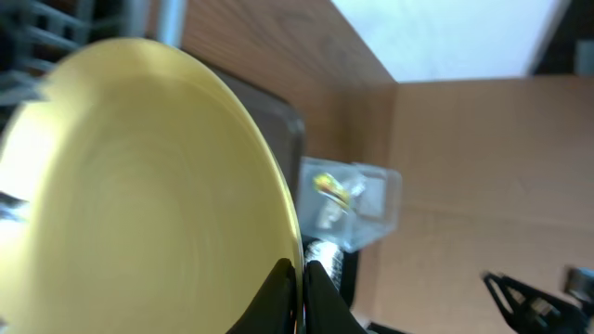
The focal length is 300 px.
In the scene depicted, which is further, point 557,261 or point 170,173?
point 557,261

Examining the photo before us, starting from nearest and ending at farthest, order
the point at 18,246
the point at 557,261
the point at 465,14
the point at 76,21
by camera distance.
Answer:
the point at 18,246, the point at 76,21, the point at 465,14, the point at 557,261

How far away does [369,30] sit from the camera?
677 mm

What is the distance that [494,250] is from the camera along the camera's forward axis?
872 mm

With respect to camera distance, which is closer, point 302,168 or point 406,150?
point 302,168

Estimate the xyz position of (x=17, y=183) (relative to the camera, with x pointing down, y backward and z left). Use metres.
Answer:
(0.007, -0.132, 0.125)

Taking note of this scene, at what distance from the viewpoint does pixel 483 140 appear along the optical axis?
0.90m

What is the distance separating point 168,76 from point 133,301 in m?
0.11

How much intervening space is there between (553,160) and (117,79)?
1.04 metres

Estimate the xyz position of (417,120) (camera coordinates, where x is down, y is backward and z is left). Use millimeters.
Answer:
(-157, -994, -389)

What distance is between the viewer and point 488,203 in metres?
0.89

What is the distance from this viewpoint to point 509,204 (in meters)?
0.86

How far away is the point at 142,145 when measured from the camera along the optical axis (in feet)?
0.48

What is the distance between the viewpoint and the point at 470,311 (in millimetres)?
889

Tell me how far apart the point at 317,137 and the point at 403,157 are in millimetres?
547

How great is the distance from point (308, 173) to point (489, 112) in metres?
0.70

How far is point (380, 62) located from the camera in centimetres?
85.5

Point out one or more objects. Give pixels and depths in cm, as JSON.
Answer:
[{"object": "yellow plate", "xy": [140, 186], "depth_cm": 14.6}]
